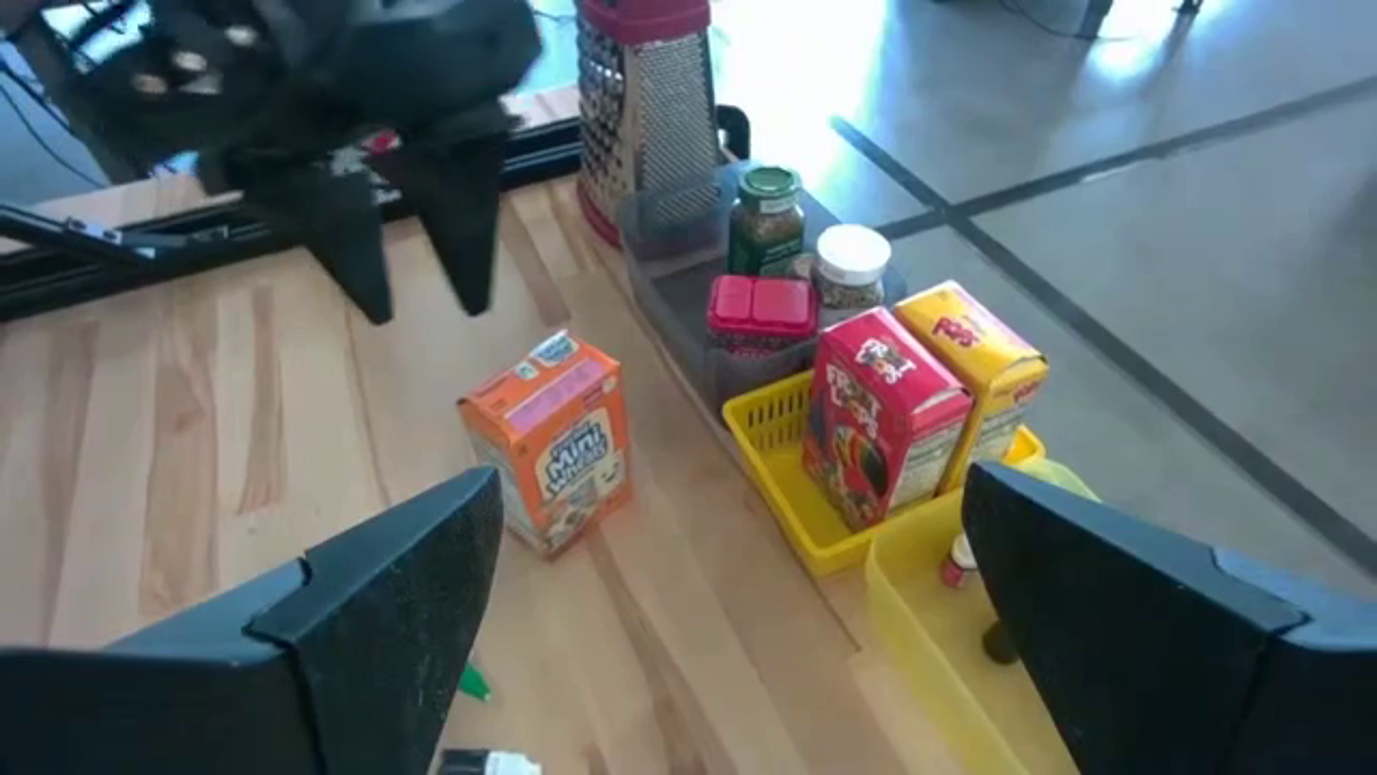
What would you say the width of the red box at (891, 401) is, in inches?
3.5 inches
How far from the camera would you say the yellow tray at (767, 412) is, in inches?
17.0 inches
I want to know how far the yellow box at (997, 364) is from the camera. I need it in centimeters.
33.8 centimeters
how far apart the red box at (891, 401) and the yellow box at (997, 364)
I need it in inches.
2.2 inches
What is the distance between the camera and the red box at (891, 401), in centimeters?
33.2 centimeters
